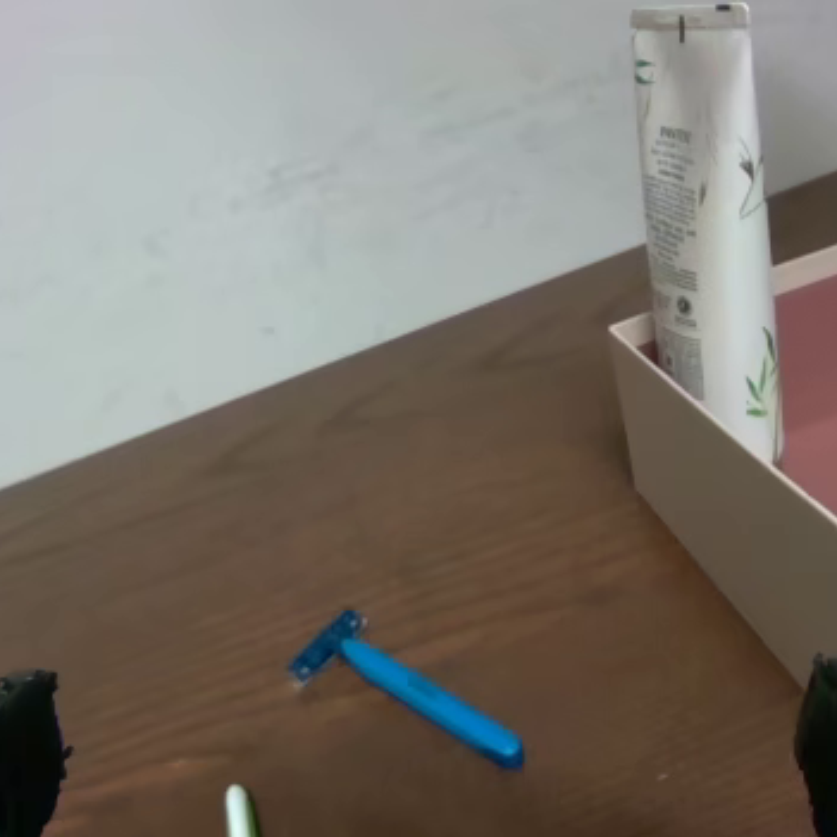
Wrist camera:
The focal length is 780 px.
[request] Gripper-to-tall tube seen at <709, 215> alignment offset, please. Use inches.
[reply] right 4.3 in / up 0.7 in
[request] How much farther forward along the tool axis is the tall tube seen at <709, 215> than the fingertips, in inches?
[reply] about 8.6 in
